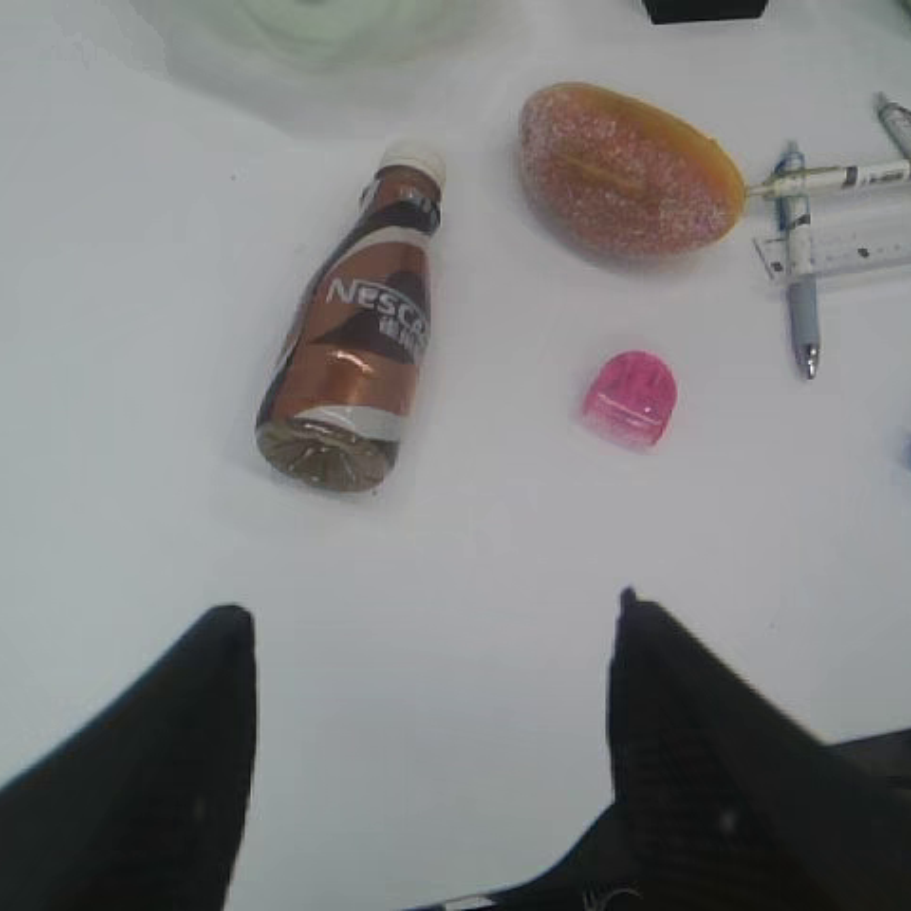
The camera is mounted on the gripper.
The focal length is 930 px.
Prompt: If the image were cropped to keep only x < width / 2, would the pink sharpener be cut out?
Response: yes

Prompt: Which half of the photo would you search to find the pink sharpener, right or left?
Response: right

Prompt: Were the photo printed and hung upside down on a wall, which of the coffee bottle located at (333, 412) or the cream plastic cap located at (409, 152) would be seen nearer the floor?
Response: the cream plastic cap

